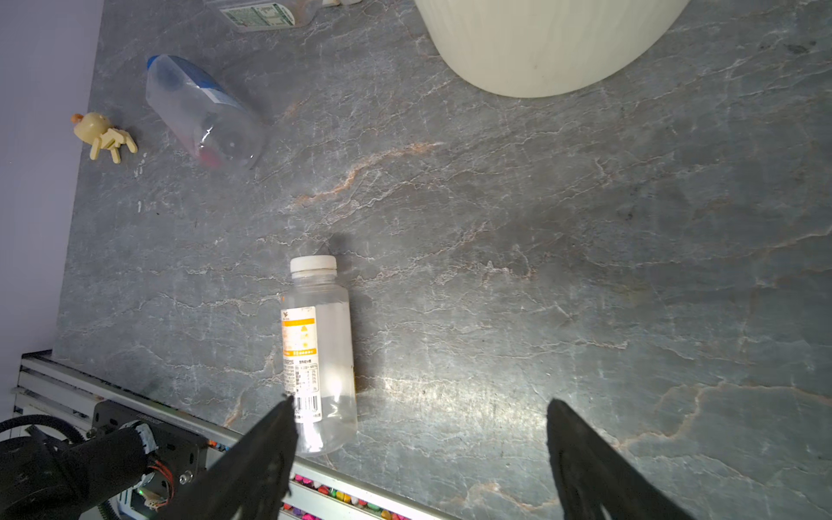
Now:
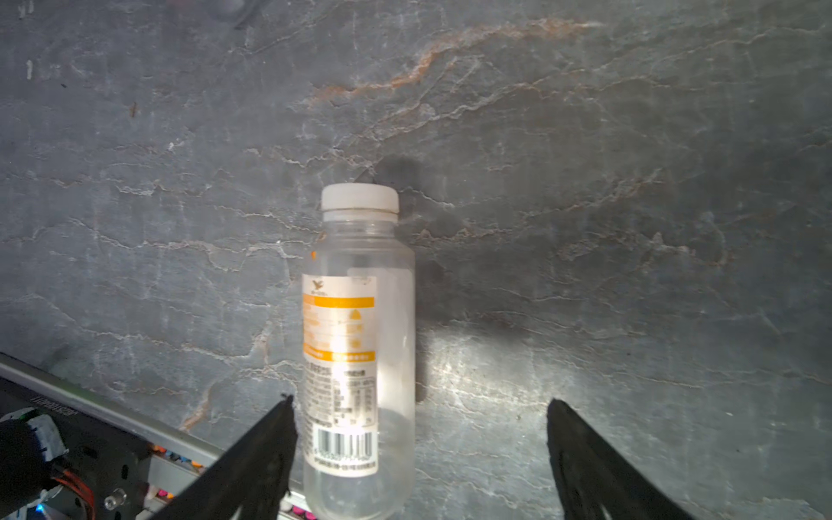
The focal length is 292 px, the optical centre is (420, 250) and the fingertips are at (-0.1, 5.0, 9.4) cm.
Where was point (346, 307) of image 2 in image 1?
[299, 324]
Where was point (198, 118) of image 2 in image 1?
[231, 224]
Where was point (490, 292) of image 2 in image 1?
[399, 311]
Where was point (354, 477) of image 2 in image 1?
[309, 423]
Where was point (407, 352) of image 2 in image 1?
[345, 351]
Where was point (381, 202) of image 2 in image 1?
[324, 264]
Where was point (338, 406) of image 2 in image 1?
[298, 381]
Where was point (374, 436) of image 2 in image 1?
[318, 398]
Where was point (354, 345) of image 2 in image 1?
[304, 346]
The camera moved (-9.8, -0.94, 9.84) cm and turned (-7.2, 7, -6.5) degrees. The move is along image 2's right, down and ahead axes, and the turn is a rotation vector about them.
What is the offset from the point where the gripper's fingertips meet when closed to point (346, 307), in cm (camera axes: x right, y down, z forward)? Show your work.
In image 1: (299, 324)
Lens distortion: small
With the camera's turn undone = (299, 324) rotated by (7.2, -7, 6.5) degrees = (252, 273)
Disparity in x = 252 - 346 = -94 px
Pixels from centre = 252 - 420 = -168 px
Depth = (focal length * move right - pixels from centre * move ahead) / disparity = (292 * (-9.8) - (-168) * 9.84) / (-94) = (-2861.6 - (-1653.12)) / (-94) = -1208.48 / (-94) = 12.9 cm
Right of the camera = (x - centre x) * depth / focal length = (346 - 420) * 12.9 / 292 = -3.3 cm
Down from the camera = (y - centre y) * depth / focal length = (307 - 250) * 12.9 / 292 = 2.5 cm
From the fingertips = (right, down, depth) - fingertips = (-3.3, 2.5, 12.9) - (-0.1, 5.0, 9.4) = (-3.2, -2.5, 3.5) cm
Would the fingertips close on that exact spot? no
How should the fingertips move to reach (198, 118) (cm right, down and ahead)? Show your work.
In image 1: (231, 224)
Lens distortion: small, but non-square pixels can throw off triangulation
Depth by eye ~ 21.2 cm
Right of the camera ~ -16.2 cm
Down from the camera ~ -9.0 cm
From the fingertips = (right, down, depth) - fingertips = (-16.2, -9.0, 21.2) - (-0.1, 5.0, 9.4) = (-16.1, -14.0, 11.8) cm
Would the fingertips close on that exact spot? no
